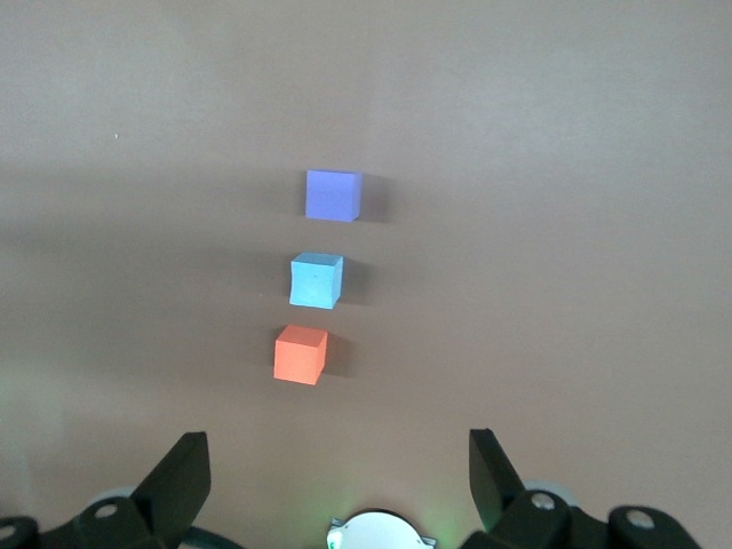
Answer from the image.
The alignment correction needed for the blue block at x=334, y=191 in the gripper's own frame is 2.8 centimeters to the left and 11.9 centimeters up.
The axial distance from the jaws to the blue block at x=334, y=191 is 40.8 centimeters.
